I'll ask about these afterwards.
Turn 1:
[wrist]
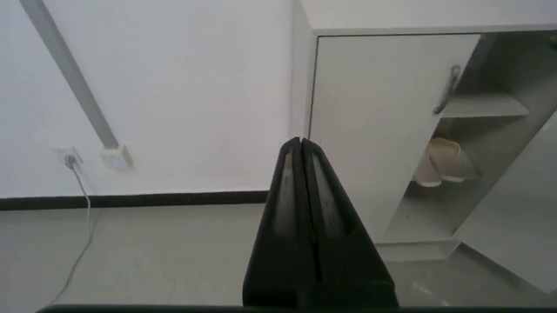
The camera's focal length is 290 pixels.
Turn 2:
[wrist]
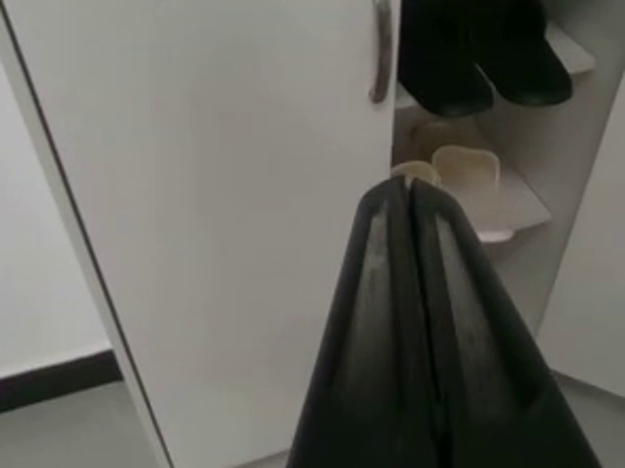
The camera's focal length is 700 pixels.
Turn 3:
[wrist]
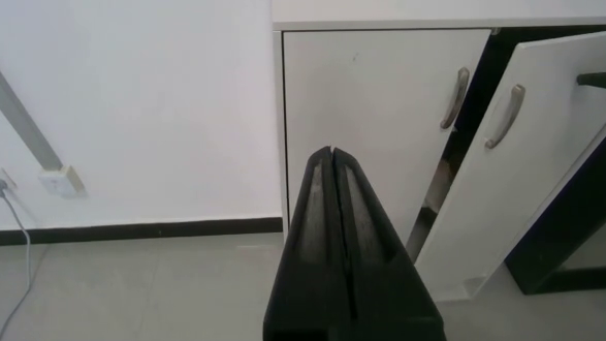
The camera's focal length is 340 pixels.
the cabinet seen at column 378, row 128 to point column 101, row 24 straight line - 572 mm.
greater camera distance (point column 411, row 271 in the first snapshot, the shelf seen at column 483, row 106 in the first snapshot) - Point column 411, row 271 in the first snapshot.
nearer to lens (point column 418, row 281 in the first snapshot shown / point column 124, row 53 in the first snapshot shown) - Point column 124, row 53 in the first snapshot shown.
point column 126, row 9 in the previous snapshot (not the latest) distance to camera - 423 mm.
